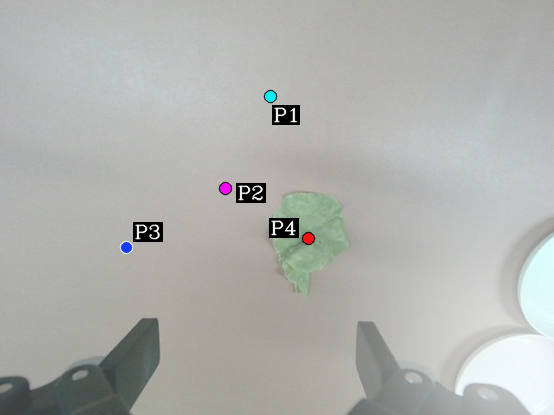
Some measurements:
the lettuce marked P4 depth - 46.6 cm
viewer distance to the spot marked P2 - 45.2 cm
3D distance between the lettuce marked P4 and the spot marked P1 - 19.4 cm
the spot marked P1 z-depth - 42.6 cm
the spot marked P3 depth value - 46.6 cm
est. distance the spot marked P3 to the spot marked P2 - 16.2 cm
